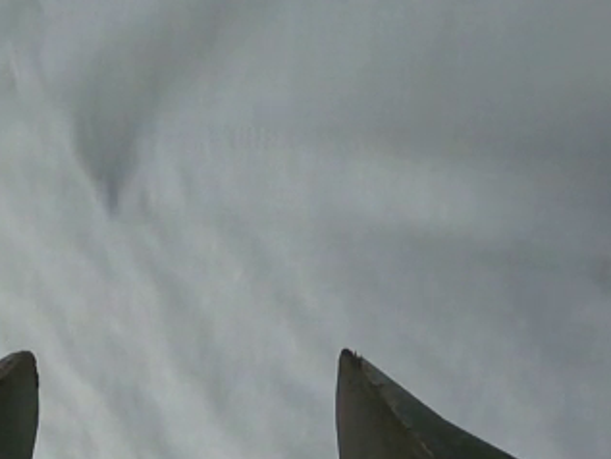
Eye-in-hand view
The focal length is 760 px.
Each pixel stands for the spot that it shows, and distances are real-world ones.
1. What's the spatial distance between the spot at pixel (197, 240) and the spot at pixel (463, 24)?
9.9 cm.
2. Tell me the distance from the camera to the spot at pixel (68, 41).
23.2 cm.
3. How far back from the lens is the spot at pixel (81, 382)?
27.1 cm.
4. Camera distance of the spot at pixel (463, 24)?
19.7 cm.
